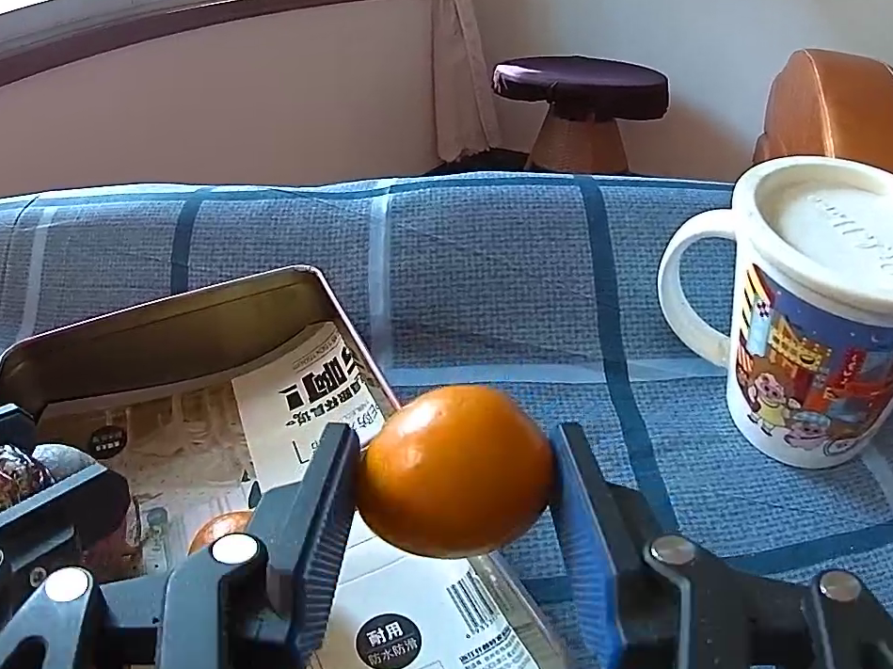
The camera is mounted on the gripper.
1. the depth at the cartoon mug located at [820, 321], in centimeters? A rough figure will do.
About 15 centimeters.
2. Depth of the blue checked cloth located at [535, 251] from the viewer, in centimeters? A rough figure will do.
About 27 centimeters.
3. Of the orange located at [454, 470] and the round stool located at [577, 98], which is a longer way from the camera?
The round stool.
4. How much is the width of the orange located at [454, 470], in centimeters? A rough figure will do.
About 4 centimeters.
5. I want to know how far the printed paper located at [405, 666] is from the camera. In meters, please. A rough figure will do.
About 0.14 meters.
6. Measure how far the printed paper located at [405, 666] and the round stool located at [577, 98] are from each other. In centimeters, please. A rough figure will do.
About 180 centimeters.
